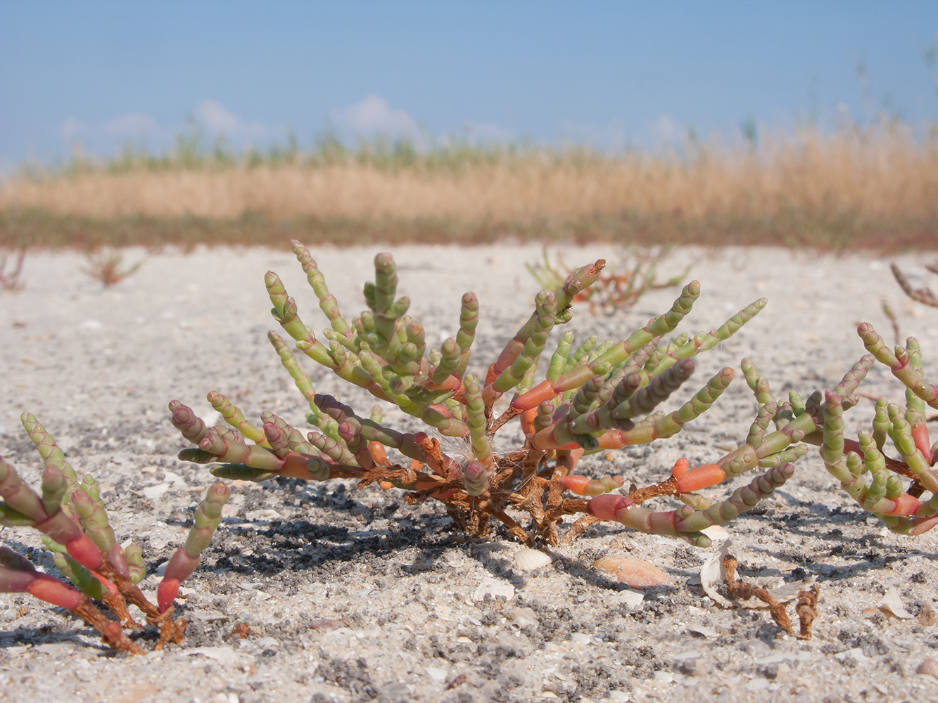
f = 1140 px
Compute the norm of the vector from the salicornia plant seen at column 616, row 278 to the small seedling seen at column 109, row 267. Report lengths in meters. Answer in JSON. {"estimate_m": 0.71}
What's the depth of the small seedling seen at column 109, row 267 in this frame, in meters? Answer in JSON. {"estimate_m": 1.56}
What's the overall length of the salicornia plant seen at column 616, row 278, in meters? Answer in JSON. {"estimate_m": 0.17}
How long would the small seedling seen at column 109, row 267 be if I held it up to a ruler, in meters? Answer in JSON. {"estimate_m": 0.08}
